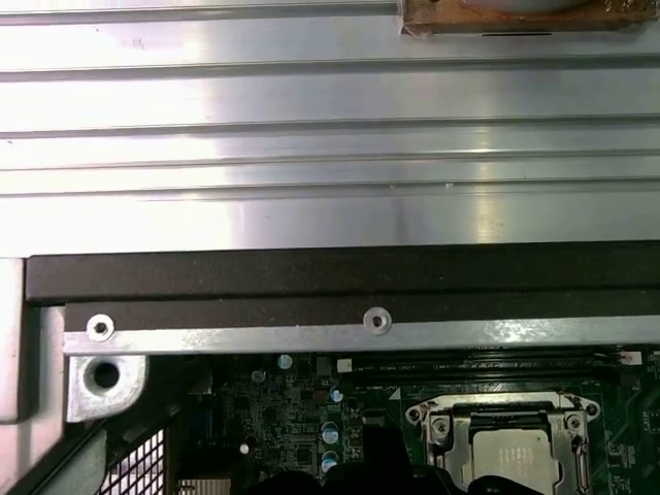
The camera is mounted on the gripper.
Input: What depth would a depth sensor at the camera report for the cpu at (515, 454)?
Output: 8.0 inches
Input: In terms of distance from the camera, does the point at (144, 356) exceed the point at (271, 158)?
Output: nope
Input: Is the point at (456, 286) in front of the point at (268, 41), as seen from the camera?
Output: yep
